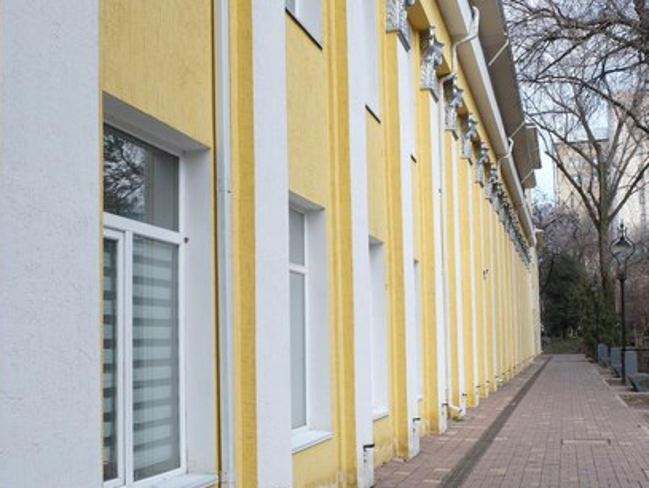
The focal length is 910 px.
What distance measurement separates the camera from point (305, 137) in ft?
26.5

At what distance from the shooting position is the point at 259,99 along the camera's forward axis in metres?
6.33

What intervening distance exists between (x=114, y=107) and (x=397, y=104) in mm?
7511

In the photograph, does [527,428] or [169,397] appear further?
[527,428]

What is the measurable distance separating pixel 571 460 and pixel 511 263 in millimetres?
26325

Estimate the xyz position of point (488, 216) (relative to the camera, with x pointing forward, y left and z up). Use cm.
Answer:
(2671, -477, 80)

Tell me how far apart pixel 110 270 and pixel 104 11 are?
4.55ft

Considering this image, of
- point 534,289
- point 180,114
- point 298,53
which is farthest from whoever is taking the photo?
point 534,289

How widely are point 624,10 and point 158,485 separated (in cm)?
1722

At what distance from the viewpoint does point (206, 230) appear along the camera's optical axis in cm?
583

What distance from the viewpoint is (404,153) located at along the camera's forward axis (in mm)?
12308

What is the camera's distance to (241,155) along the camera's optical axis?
6202 millimetres

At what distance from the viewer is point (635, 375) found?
24253 millimetres

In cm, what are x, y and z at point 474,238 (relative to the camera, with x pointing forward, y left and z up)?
(2186, -357, 13)

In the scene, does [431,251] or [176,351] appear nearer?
[176,351]

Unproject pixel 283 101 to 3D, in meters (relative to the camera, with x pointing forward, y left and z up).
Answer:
(6.84, 0.31, 1.07)

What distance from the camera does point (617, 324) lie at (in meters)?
47.0

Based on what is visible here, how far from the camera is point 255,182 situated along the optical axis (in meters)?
6.18

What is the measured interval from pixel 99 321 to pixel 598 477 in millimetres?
7422

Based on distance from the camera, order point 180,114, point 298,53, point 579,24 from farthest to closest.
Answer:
point 579,24, point 298,53, point 180,114

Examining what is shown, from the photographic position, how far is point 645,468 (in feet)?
34.7

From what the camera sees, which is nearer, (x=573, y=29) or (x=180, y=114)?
(x=180, y=114)

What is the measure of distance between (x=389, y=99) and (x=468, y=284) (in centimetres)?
881
